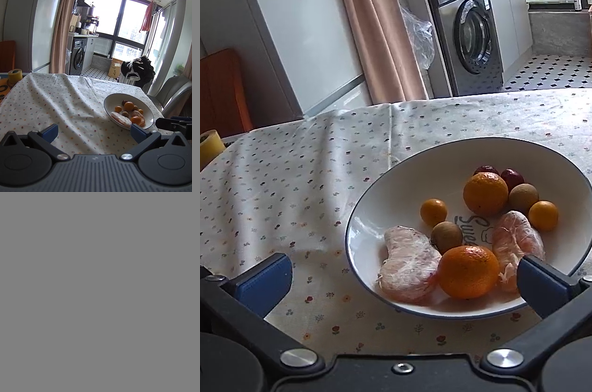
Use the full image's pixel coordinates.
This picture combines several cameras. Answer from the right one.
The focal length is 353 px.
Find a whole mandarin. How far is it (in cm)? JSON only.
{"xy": [469, 272], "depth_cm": 22.3}
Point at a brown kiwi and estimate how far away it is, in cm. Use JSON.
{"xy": [446, 236], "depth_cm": 27.6}
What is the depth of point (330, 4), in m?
1.141
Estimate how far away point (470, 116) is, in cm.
48.7
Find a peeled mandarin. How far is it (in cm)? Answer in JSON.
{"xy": [517, 241], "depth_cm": 24.8}
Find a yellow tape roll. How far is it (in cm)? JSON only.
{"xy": [205, 149], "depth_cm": 59.9}
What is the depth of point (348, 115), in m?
0.579
